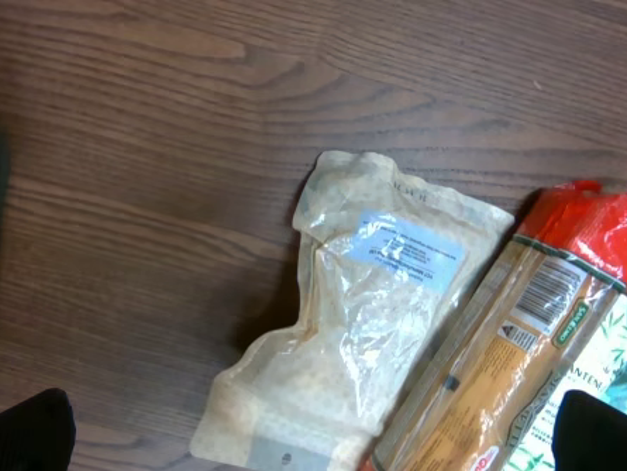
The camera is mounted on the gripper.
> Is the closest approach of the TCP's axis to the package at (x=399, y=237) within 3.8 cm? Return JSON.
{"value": false}
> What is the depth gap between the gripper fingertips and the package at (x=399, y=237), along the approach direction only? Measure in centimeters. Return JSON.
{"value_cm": 18.9}
